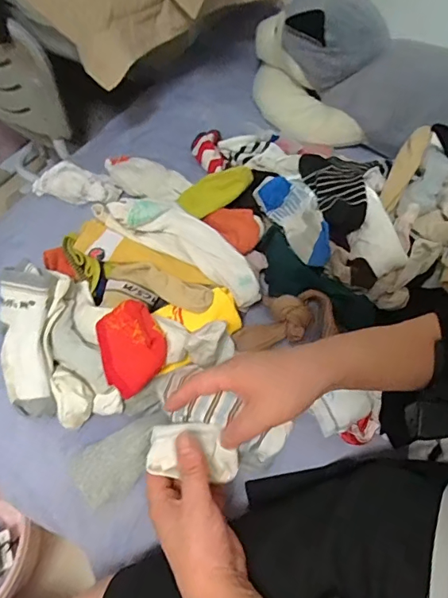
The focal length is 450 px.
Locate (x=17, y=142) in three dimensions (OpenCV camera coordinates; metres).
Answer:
(-0.618, -0.468, 1.364)

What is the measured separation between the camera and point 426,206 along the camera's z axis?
62.3cm

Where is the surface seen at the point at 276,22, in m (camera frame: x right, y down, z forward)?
(0.093, -0.484, 0.797)

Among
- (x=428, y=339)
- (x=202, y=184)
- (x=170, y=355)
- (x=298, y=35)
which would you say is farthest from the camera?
(x=298, y=35)

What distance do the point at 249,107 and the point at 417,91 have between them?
291 millimetres

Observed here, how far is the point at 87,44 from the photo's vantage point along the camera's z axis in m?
0.666

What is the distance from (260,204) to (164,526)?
438mm

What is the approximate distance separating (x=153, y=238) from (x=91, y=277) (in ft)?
0.310

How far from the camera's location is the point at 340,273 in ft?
1.835

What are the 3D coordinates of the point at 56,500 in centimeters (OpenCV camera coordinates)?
(-19.8, 23.7, 53.5)

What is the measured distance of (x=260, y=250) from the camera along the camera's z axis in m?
0.648

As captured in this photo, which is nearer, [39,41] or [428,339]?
[428,339]

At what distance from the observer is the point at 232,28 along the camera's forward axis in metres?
0.839

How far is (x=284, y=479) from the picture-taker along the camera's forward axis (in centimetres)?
49.8

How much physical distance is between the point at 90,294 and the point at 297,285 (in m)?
0.270

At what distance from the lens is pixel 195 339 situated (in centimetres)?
48.1

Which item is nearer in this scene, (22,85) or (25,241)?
(25,241)

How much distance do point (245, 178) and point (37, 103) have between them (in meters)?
0.524

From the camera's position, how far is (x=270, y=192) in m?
0.633

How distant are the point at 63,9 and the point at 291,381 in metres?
0.659

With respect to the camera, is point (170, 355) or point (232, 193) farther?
point (232, 193)

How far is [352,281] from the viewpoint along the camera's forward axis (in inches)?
21.76

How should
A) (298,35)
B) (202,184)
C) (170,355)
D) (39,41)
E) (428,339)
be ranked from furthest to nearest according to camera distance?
(39,41), (298,35), (202,184), (170,355), (428,339)
